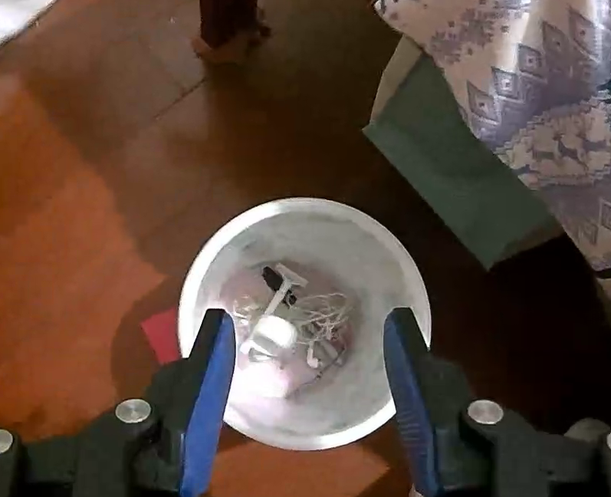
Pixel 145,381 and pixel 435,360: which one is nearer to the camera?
pixel 435,360

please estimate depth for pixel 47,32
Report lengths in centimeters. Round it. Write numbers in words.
fifty-four centimetres

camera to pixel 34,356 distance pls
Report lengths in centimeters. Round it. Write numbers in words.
forty-seven centimetres

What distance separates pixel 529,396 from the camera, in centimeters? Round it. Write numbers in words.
fifty-five centimetres

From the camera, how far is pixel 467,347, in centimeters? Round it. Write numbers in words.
fifty-five centimetres

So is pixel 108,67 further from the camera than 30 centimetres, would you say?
yes

